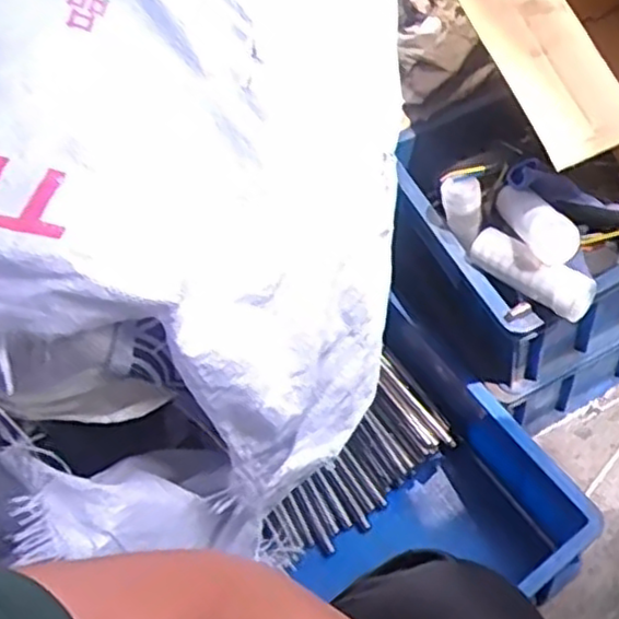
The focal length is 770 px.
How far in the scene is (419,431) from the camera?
90.7cm

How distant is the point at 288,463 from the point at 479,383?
0.870 ft

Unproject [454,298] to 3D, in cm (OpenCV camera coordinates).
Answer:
(16.6, -1.3, 84.6)

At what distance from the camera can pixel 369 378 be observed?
0.69 m

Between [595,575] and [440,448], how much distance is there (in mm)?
230

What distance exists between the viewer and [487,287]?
74.7cm

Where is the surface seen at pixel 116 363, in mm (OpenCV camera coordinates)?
(-125, 35, 559)

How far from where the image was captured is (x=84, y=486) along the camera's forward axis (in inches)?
23.73

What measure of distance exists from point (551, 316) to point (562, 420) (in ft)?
0.94

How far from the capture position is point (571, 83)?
65.6 cm

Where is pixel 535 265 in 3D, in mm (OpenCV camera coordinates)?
(216, -42, 700)

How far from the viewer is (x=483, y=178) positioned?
30.35 inches

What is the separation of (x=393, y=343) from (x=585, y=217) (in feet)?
0.98

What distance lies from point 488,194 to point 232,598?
0.56 metres

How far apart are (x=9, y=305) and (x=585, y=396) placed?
705mm

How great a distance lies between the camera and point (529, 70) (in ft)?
2.19

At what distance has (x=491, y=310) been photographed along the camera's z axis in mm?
725

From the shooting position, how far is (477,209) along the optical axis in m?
0.76
